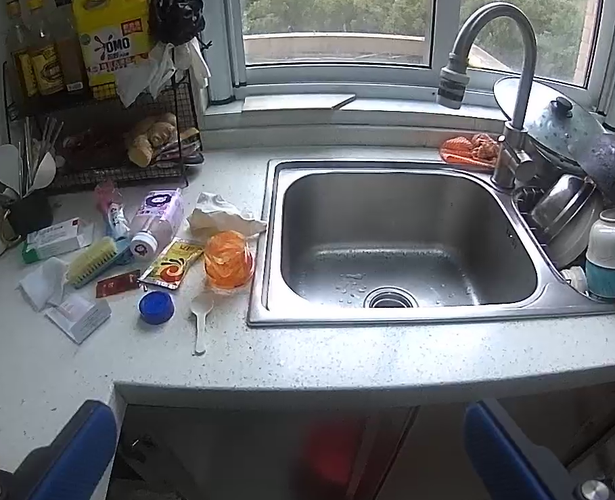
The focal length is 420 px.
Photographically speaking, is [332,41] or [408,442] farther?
[332,41]

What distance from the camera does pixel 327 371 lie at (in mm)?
426

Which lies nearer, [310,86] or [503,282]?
[503,282]

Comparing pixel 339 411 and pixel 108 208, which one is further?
pixel 108 208

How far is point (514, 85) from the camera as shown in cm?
78.4

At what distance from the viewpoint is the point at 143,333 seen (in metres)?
0.47

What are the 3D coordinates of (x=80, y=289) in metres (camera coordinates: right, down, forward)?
(-0.323, 0.052, 0.524)

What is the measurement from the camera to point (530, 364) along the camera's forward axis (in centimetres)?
42.2

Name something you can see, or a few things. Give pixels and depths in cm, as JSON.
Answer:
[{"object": "white spoon", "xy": [200, 312], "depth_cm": 48.1}, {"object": "yellow sauce packet", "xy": [172, 265], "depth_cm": 54.7}, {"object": "orange plastic cup", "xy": [229, 260], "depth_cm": 49.1}, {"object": "blue lid", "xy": [155, 307], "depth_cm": 47.6}]

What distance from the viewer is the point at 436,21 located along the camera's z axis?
761mm

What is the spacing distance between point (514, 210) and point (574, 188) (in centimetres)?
11.9

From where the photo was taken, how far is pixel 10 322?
477 millimetres

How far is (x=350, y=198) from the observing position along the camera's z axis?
792 millimetres

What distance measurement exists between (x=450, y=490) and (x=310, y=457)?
17.35 inches

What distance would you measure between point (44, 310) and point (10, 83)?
1.619 feet

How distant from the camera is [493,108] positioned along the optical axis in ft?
2.77

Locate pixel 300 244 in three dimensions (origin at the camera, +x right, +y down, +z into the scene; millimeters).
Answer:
(-14, -11, 811)

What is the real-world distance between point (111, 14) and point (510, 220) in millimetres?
763
